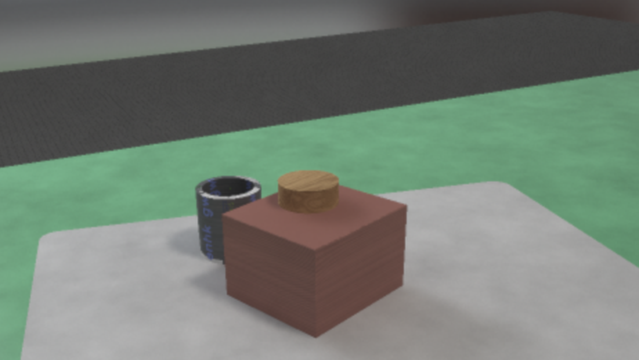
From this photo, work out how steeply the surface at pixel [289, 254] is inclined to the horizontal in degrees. 90 degrees
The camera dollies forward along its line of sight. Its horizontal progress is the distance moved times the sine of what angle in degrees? 70 degrees
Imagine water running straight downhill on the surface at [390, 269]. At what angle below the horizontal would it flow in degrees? 90 degrees
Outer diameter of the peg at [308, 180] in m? 0.04 meters
